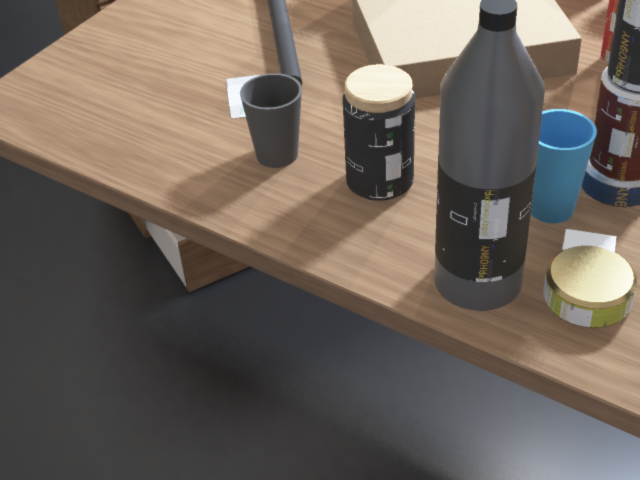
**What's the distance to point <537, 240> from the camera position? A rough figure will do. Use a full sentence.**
Point <537, 240> has a depth from the camera of 1073mm.

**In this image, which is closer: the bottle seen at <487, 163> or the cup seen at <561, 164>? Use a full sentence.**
For the bottle seen at <487, 163> versus the cup seen at <561, 164>, closer to the camera is the bottle.

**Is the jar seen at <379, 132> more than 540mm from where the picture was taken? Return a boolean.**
True

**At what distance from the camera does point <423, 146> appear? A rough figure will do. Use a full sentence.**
The range from the camera to point <423, 146> is 1198mm.

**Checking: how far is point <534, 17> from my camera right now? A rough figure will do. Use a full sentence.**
In this image, the depth of point <534, 17> is roughly 1293mm.

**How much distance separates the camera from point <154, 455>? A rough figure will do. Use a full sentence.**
The camera depth at point <154, 455> is 1928mm.

